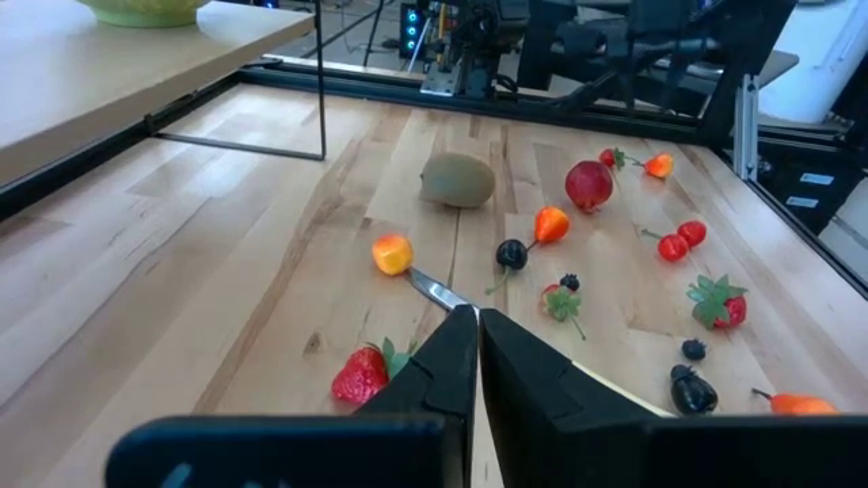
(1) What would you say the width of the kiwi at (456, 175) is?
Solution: Just about 7.0 centimetres.
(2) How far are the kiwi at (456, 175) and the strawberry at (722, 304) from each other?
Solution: It comes to 24.1 centimetres.
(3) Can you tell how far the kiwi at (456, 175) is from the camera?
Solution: 41.6 centimetres or so.
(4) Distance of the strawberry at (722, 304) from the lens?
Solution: 32.2 centimetres or so.
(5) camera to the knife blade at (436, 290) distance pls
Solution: Close to 32.8 centimetres.
